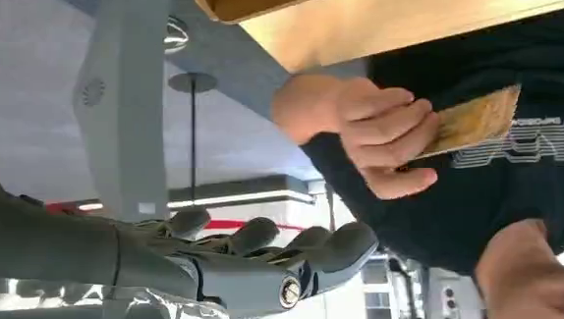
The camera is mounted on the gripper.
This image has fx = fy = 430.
**Tell me how far into the scene the point at (150, 144) sits, measured from the camera.**
125 cm, roughly.

**What distance separates the point at (55, 126) from the point at (150, 144)?**
220 cm

**i need the depth for the point at (271, 3)**
I'd say 20 cm.

**the depth at the point at (55, 126)?**
I'd estimate 302 cm.

